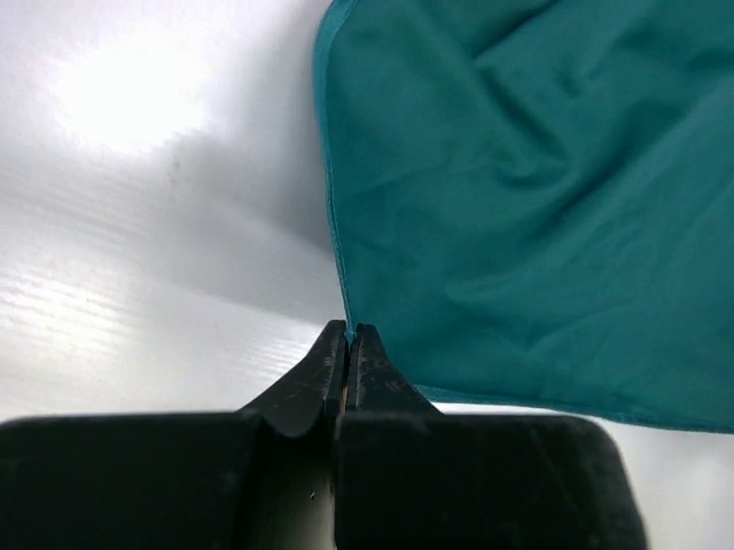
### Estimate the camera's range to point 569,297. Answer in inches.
10.7in

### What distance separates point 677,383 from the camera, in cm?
30.8cm

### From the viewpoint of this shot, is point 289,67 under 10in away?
Yes

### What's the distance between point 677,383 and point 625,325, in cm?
7.0cm

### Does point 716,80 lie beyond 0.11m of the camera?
Yes

